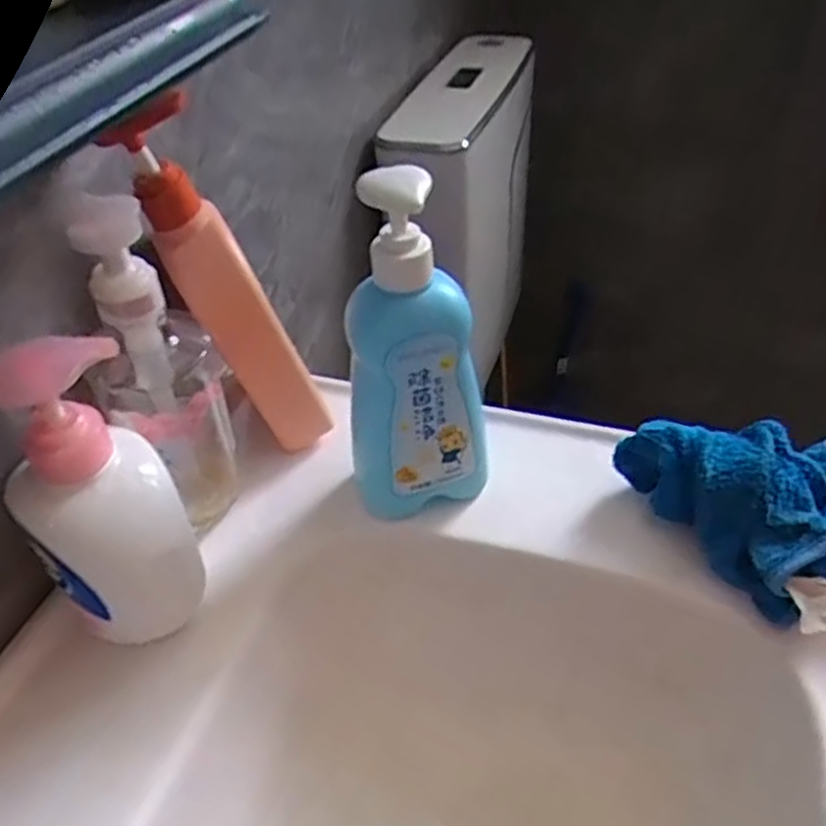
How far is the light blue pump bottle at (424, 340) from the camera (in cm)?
41.0
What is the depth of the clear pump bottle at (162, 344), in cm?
41.0
